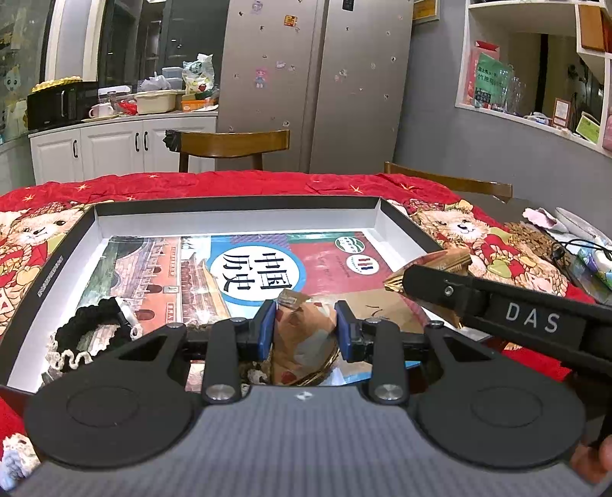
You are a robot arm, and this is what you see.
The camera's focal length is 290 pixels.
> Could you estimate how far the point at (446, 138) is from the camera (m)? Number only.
1.141
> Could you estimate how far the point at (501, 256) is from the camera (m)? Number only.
0.308
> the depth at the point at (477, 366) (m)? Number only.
0.062
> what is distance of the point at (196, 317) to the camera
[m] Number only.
0.178
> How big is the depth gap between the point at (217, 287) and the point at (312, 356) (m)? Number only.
0.085
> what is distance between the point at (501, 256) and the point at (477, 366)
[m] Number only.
0.322
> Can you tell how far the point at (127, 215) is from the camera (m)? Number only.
0.246
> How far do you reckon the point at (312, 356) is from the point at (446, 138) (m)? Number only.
1.310
